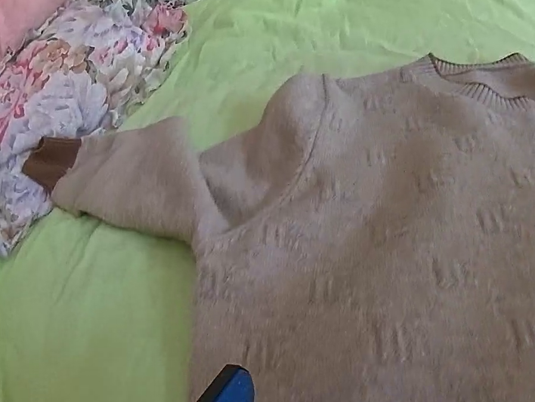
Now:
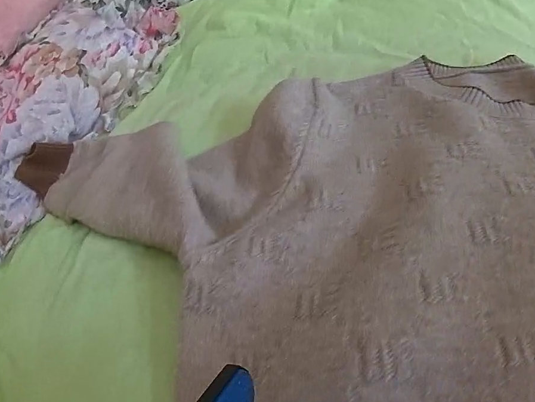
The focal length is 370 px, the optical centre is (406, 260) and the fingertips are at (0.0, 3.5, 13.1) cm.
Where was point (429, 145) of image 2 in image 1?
[437, 139]
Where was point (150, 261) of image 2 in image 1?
[162, 251]
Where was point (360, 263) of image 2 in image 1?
[373, 250]
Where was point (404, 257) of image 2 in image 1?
[416, 245]
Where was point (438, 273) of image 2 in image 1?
[449, 259]
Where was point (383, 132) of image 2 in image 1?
[392, 126]
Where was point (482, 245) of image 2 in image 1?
[492, 233]
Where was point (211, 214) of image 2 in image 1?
[224, 205]
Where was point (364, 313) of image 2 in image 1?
[378, 297]
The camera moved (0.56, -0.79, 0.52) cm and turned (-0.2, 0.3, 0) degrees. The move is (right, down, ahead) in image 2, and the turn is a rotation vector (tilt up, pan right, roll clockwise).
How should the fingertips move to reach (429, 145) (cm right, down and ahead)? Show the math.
Same point in image 1: (437, 139)
Lens distortion: small
Corrected for the turn = (437, 139) rotated by (0.2, -0.3, 0) degrees = (435, 138)
Shift in y = 138 - 145 = -7 px, too small to triangulate
Depth: about 25.7 cm
Right of the camera: about 1.7 cm
Down from the camera: about -8.3 cm
Offset = (right, down, depth) - fingertips = (1.7, -8.3, 25.7) - (0.0, 3.5, 13.1) = (1.7, -11.8, 12.6) cm
Would the fingertips close on that exact spot? no
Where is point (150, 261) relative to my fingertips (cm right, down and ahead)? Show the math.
Same point in image 1: (162, 251)
Lens distortion: too large to triangulate
Depth: about 21.0 cm
Right of the camera: about -17.6 cm
Down from the camera: about 0.0 cm
Offset = (right, down, depth) - fingertips = (-17.6, 0.0, 21.0) - (0.0, 3.5, 13.1) = (-17.6, -3.5, 7.9) cm
Would the fingertips close on that exact spot? no
